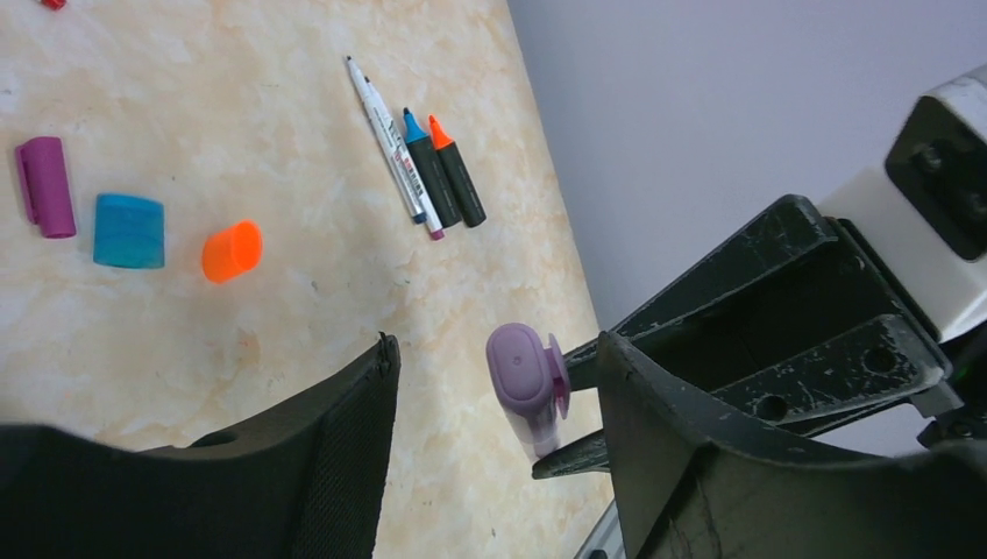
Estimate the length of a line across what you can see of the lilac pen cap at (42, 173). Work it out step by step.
Actual size ~ 4.2 cm
Edges: (36, 137), (53, 238)
Size in the image = sqrt((53 - 36)**2 + (238 - 137)**2) = 102 px
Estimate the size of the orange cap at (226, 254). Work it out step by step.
Actual size ~ 3.4 cm
Edges: (203, 266), (261, 238)
Size in the image = sqrt((261 - 203)**2 + (266 - 238)**2) = 64 px
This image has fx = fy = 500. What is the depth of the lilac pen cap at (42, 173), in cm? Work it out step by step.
Depth = focal length * actual size / size in the image = 500 * 4.2 / 102 = 20.6 cm
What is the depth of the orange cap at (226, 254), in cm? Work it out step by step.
Depth = focal length * actual size / size in the image = 500 * 3.4 / 64 = 26.6 cm
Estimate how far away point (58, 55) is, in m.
0.226
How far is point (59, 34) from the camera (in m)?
0.228
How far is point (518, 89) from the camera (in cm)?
58.8
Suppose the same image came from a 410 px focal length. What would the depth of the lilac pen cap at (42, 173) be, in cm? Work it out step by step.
Depth = focal length * actual size / size in the image = 410 * 4.2 / 102 = 16.9 cm
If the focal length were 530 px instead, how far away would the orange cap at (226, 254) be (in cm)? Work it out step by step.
Depth = focal length * actual size / size in the image = 530 * 3.4 / 64 = 28.2 cm
